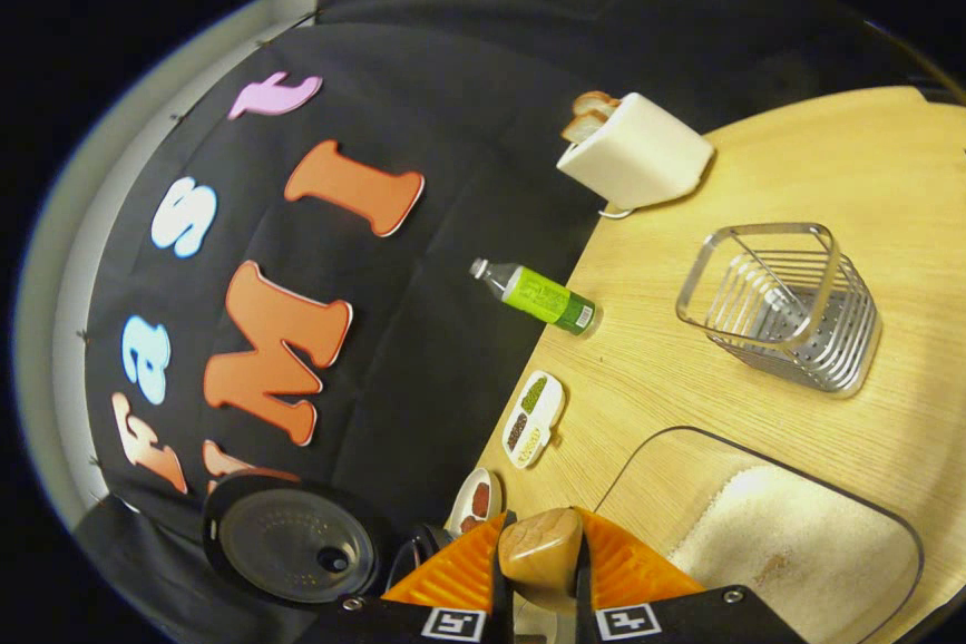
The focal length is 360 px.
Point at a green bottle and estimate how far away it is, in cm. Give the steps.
Location: (540, 296)
Edges: (472, 264), (593, 324)
Size in the image = √((593 - 472)² + (324 - 264)²) = 135 px
Real size ≈ 20.0 cm
Distance from the camera = focal length · real size / size in the image = 360 · 20.0 / 135 = 53.3 cm
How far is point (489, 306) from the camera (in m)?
0.74
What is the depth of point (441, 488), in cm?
80.6
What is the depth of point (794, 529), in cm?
15.2
